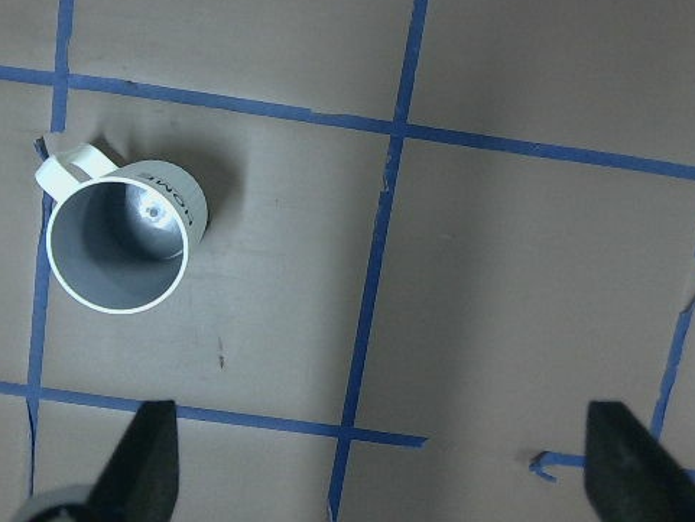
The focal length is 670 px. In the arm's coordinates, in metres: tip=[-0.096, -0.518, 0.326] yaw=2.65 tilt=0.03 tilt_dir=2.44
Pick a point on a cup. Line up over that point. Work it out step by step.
Cup: pixel (126, 226)
Spot straight below the gripper: (332, 202)
Gap right in the image ≈ -0.151 m
Gap up in the image ≈ -0.015 m
Image right, in the arm's axes = (cos(yaw), sin(yaw)) = (cos(2.65), sin(2.65)) = (-0.882, 0.472)
Image up, in the arm's axes = (-sin(yaw), cos(yaw)) = (-0.472, -0.882)
Move = gap right × image right + gap up × image up = -0.151 × (-0.882, 0.472) + (-0.015) × (-0.472, -0.882) = (0.140, -0.058) m
Target = tip + move = (-0.096, -0.518) + (0.140, -0.058) = (0.044, -0.576) m
Distance to move = √(0.140² + (-0.058)²) = 0.152 m
Lined up before the move (within 0.02 m)? 0.152 ≥ 0.02, so no
